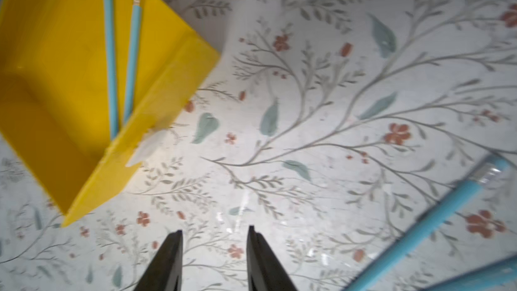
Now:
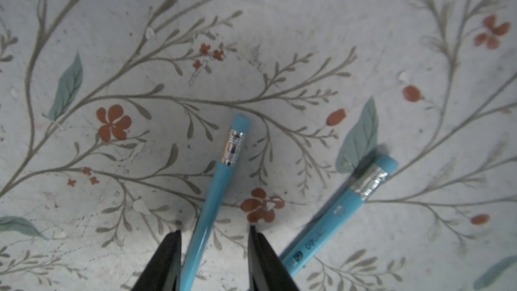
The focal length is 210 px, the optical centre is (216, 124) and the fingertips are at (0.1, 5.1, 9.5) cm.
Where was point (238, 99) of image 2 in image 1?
[498, 148]
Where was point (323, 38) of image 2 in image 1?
out of view
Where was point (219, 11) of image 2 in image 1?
[506, 95]
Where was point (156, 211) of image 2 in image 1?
[397, 195]
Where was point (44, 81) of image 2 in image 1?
[367, 98]
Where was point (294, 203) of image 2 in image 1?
[513, 232]
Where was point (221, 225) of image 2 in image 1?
[443, 224]
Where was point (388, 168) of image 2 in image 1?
out of view
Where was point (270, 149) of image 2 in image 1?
[508, 188]
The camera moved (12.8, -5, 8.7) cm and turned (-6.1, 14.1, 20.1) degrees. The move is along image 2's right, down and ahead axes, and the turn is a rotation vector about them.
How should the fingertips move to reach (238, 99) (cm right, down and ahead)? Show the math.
Match in image 1: (498, 148)
Lens distortion: small
Corrected for the turn = (498, 148) rotated by (6.1, -14.1, -20.1) degrees = (381, 54)
Disparity in x = 381 - 238 = 143 px
Pixels from centre = 381 - 216 = 165 px
Depth = (focal length * move right - pixels from centre * move ahead) / disparity = (210 * 12.8 - 165 * 8.7) / 143 = (2688 - 1435.5) / 143 = 1252.5 / 143 = 8.8 cm
Right of the camera = (x - centre x) * depth / focal length = (238 - 216) * 8.8 / 210 = 0.9 cm
Down from the camera = (y - centre y) * depth / focal length = (99 - 124) * 8.8 / 210 = -1.0 cm
From the fingertips = (right, down, depth) - fingertips = (0.9, -1.0, 8.8) - (0.1, 5.1, 9.5) = (0.8, -6.1, -0.7) cm
Between the fingers? no
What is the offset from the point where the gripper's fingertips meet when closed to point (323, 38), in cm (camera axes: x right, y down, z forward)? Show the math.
Match in image 1: out of view, so can't triangulate
Estimated depth ≈ 8.2 cm
Right of the camera ≈ 4.2 cm
Down from the camera ≈ -3.1 cm
From the fingertips = (right, down, depth) - fingertips = (4.2, -3.1, 8.2) - (0.1, 5.1, 9.5) = (4.1, -8.2, -1.3) cm
Between the fingers? no
